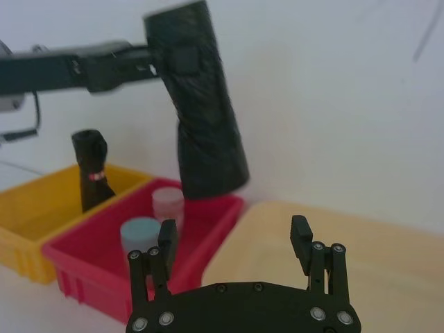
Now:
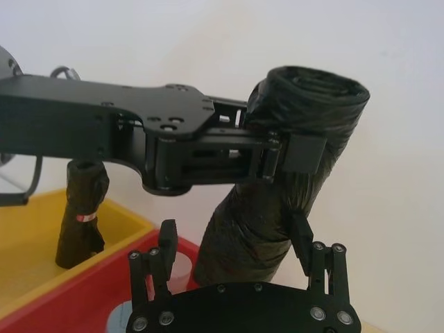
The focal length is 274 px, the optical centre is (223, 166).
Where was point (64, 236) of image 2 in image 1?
[84, 194]
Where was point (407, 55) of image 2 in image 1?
out of view
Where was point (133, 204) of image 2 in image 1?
[133, 164]
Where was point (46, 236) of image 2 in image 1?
[72, 202]
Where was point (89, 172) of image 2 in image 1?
[90, 139]
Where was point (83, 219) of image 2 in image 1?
[94, 177]
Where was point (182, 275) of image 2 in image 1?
[175, 200]
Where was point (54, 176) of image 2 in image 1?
[67, 158]
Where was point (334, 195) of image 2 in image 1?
[280, 114]
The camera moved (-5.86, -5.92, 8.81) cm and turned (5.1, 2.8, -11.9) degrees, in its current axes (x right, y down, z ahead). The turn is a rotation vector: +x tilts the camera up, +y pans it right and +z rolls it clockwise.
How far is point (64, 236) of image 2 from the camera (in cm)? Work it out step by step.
Same point in image 1: (84, 194)
Lens distortion: small
Corrected for the turn = (84, 194) rotated by (-5.1, -2.8, 11.9) degrees = (60, 188)
Parallax in y = 188 - 236 = -48 px
Pixels from centre = 188 - 166 = 22 px
Depth = (focal length * move down - pixels from centre * move ahead) / parallax = (274 * (-5.92) - 22 * 8.81) / (-48) = (-1622.08 - 193.82) / (-48) = -1815.9 / (-48) = 37.8 cm
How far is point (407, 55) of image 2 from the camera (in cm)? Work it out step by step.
Same point in image 1: out of view, so can't triangulate
Estimated depth ~ 26.7 cm
